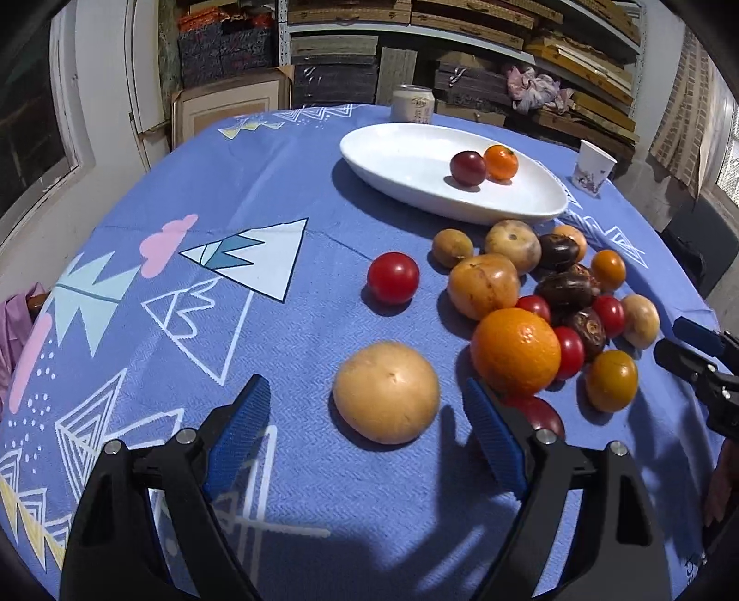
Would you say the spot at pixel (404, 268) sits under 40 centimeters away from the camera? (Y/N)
Y

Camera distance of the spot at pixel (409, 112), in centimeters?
34.0

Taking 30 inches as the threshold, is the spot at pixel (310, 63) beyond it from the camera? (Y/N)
Y

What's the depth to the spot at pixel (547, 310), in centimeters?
14.5

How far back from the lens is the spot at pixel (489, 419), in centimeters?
8.6

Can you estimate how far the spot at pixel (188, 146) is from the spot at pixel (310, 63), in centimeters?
99.8

